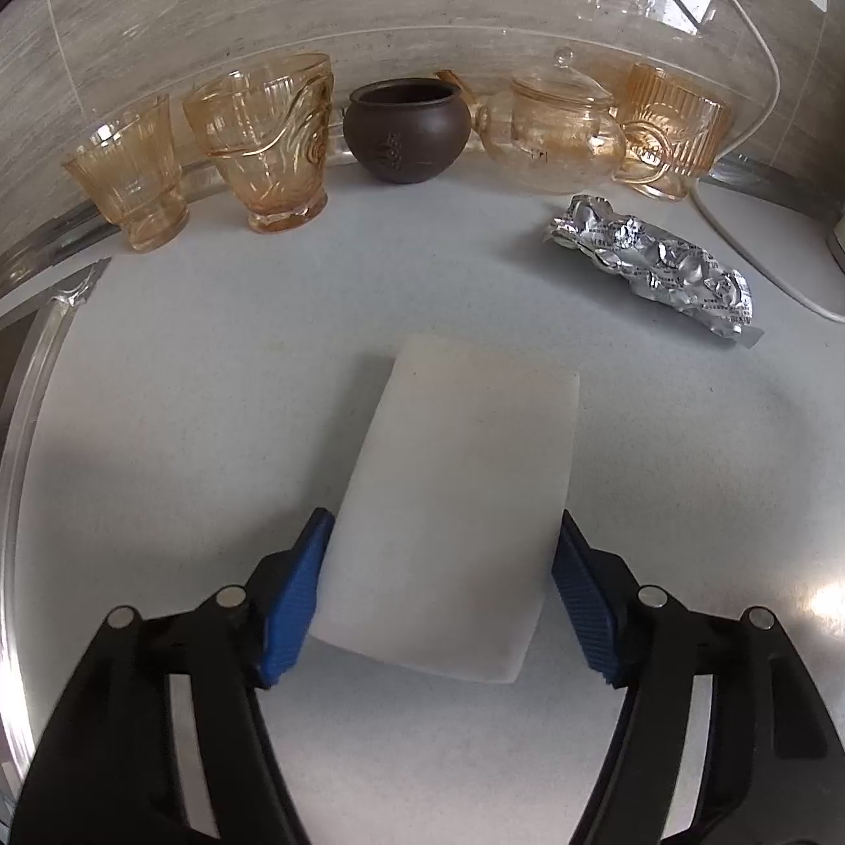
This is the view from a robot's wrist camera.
width (the white foam block): 6.0 centimetres.
viewer distance to the white foam block: 10.0 centimetres.
